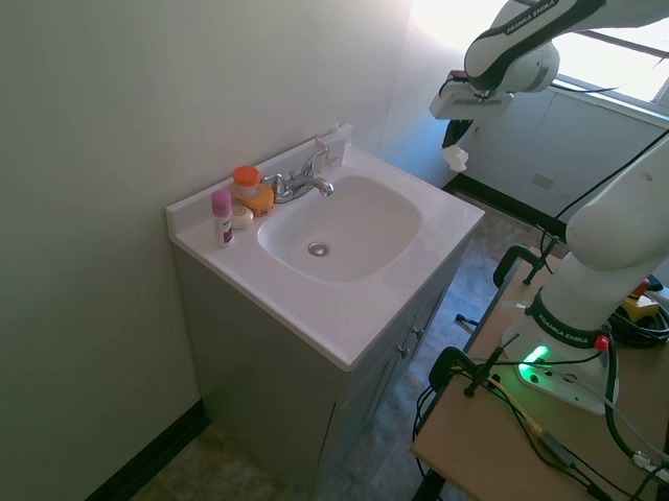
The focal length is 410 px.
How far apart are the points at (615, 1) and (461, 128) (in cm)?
43.9
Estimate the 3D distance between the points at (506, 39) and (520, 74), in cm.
7.9
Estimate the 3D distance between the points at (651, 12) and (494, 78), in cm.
22.6
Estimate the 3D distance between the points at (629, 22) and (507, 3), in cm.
25.6
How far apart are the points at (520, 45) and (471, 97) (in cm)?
24.7
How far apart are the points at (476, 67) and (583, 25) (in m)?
0.17
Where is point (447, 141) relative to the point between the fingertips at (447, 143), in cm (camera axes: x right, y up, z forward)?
-0.5, 0.1, -1.7
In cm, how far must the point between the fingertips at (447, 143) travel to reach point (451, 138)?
2.9
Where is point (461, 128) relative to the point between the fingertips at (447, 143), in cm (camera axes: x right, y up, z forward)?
2.0, 2.3, -4.6
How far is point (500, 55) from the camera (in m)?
0.70
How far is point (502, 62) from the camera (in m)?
0.70
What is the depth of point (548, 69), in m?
0.75
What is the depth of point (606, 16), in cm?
58.3
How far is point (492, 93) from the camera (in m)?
0.88
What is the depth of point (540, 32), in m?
0.64
